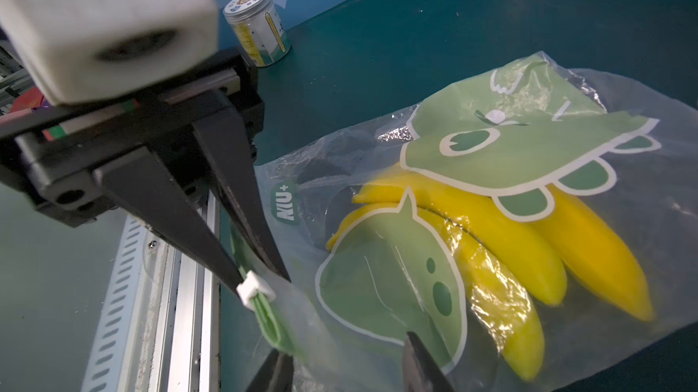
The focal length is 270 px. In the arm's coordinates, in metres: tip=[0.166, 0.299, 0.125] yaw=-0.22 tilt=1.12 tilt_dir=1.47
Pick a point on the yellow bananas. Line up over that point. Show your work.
Yellow bananas: at (508, 242)
Spot straight below the gripper: (381, 390)
Gap right in the image ≈ 0.079 m
Gap up in the image ≈ 0.053 m
Image right, in the arm's axes = (cos(yaw), sin(yaw)) = (cos(-0.22), sin(-0.22)) = (0.976, -0.218)
Image up, in the arm's axes = (-sin(yaw), cos(yaw)) = (0.218, 0.976)
Move = gap right × image right + gap up × image up = 0.079 × (0.976, -0.218) + 0.053 × (0.218, 0.976) = (0.089, 0.035) m
Target = tip + move = (0.166, 0.299) + (0.089, 0.035) = (0.255, 0.334) m
Distance to move = √(0.089² + 0.035²) = 0.096 m
Lined up already (within 0.02 m)? 0.096 ≥ 0.02, so no
